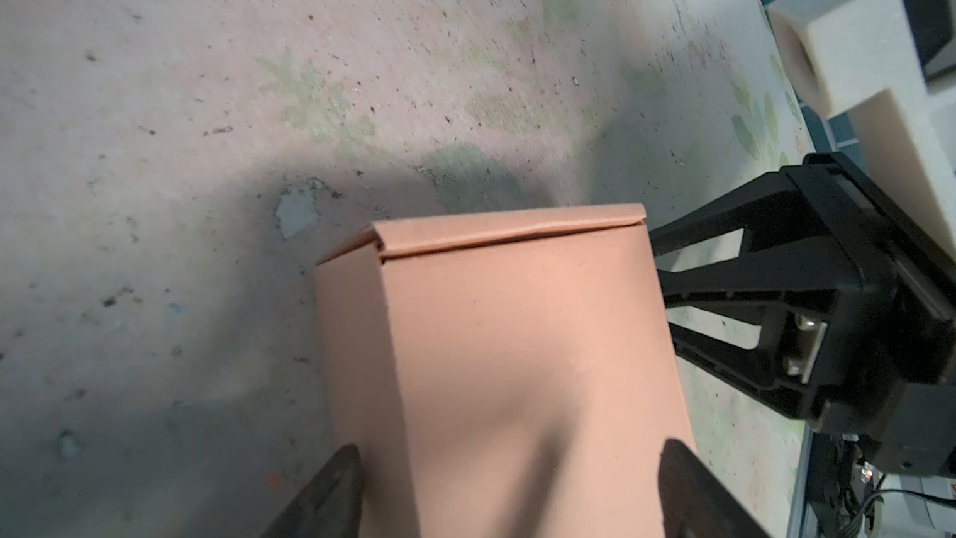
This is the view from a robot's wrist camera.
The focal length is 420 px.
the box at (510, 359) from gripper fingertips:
2 centimeters
